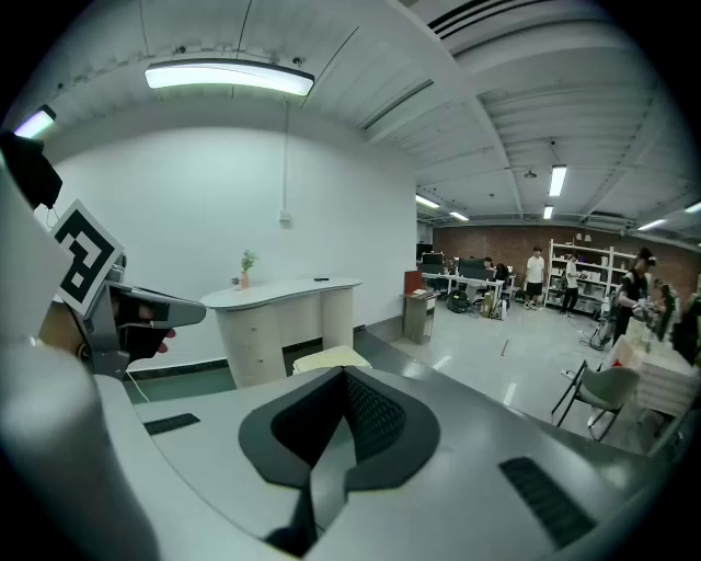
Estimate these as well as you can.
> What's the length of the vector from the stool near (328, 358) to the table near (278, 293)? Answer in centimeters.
49.9 centimeters
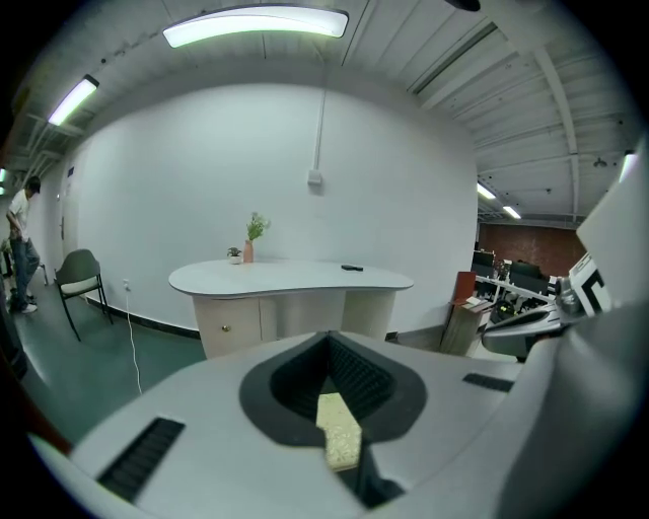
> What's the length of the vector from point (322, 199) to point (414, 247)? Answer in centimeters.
84.9 centimeters
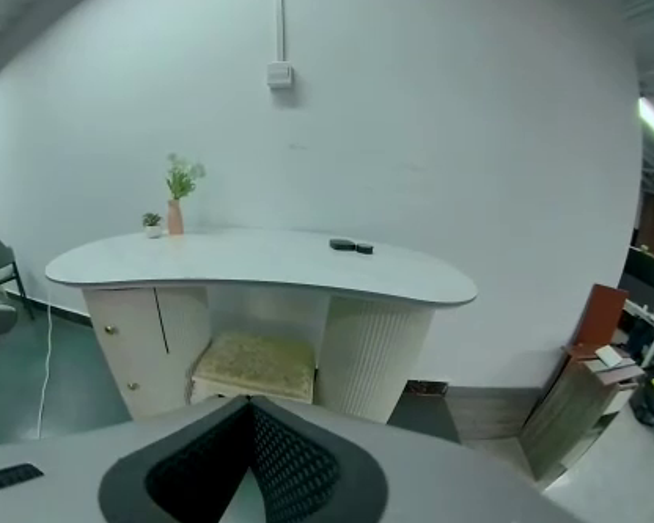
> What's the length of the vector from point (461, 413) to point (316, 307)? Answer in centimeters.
79.2 centimeters
